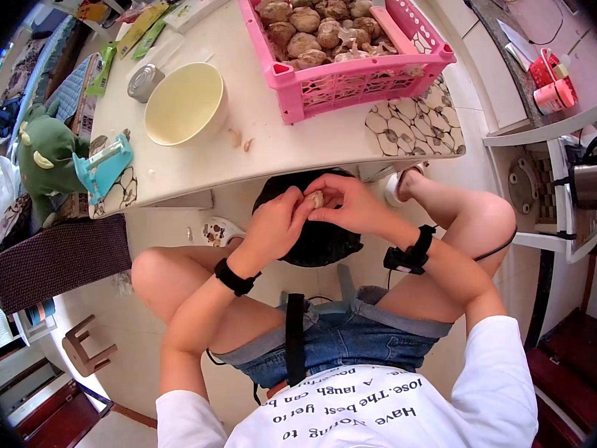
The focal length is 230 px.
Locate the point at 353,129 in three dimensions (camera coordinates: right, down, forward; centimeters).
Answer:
(7.3, -12.7, 28.3)

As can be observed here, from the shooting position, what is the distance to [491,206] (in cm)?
29.5

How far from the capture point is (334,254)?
0.495 m

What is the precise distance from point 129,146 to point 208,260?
0.862 ft

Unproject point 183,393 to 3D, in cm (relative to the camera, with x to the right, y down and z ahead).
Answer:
(-14.1, 20.2, 19.3)

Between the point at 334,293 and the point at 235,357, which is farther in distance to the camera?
the point at 334,293

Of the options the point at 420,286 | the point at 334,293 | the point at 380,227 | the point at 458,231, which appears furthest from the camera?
the point at 334,293

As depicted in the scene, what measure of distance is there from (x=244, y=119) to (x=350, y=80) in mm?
152

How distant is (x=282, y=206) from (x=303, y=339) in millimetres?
240

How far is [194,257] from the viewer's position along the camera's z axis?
15.95 inches

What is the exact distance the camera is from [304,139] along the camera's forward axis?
0.289 metres

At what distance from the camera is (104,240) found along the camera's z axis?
2.203ft

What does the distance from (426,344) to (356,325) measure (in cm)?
15.0

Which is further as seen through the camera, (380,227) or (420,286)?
(420,286)

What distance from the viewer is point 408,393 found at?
171 mm

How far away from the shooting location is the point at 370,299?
48.9 centimetres

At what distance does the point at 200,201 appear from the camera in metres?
0.757

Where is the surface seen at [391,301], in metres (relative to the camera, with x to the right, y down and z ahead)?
(0.196, 0.163, 0.438)

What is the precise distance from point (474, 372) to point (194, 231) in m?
0.873

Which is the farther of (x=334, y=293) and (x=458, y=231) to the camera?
(x=334, y=293)

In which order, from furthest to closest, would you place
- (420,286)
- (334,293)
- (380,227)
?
(334,293)
(420,286)
(380,227)

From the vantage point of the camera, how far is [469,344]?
0.191 metres

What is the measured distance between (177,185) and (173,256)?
151 millimetres
